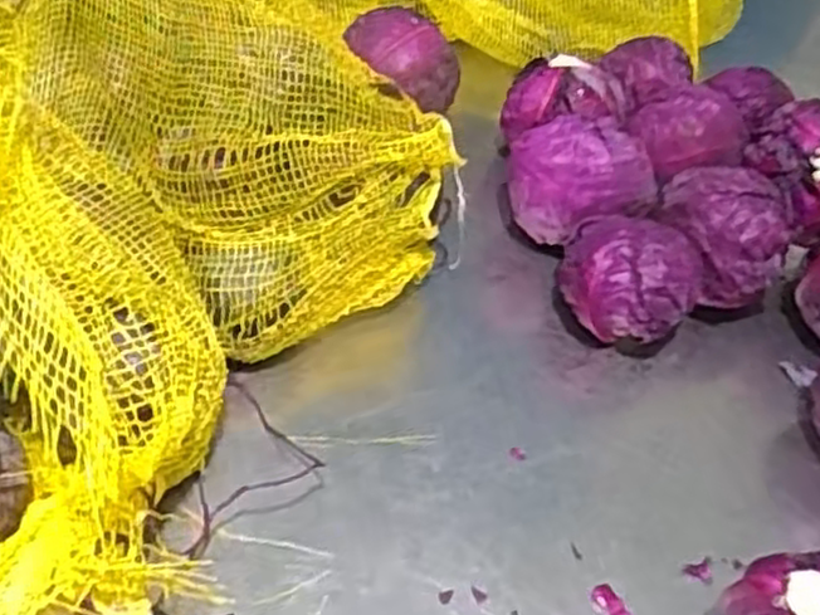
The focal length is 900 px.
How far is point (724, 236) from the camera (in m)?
0.711
